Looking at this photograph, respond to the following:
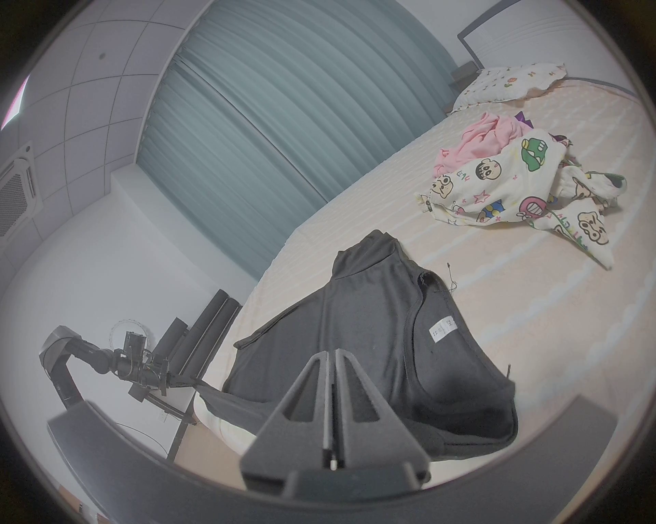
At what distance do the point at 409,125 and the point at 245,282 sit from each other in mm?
2713

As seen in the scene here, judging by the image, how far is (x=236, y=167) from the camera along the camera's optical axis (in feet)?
5.207

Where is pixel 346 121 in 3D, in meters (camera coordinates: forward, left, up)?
(1.210, -0.147, 1.151)

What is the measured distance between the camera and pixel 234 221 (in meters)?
2.008

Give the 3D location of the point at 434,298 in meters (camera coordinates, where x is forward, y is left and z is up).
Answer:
(0.212, -0.141, -0.048)

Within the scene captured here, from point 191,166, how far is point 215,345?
2.091 meters

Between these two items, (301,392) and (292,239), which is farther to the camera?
(292,239)

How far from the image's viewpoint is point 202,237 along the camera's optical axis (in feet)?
7.091

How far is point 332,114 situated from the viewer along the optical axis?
118.9cm

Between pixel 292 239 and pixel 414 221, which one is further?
pixel 292 239

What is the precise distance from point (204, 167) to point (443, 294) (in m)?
2.369

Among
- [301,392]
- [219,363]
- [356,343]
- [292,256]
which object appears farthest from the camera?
[292,256]

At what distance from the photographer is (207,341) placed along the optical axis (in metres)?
1.652

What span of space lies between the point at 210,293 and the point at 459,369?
8.398 ft

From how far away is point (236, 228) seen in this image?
205.9cm

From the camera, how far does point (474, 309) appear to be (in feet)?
0.535

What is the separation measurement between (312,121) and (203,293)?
7.529 ft

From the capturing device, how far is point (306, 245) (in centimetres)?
86.5

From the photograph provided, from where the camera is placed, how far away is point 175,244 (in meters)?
1.846

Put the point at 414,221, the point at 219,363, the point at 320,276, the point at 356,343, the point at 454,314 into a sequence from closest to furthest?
the point at 454,314
the point at 356,343
the point at 414,221
the point at 320,276
the point at 219,363

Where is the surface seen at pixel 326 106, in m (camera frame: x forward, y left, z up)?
(1.153, 0.018, 1.272)

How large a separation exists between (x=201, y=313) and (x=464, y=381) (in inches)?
98.15

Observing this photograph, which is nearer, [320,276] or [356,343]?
[356,343]
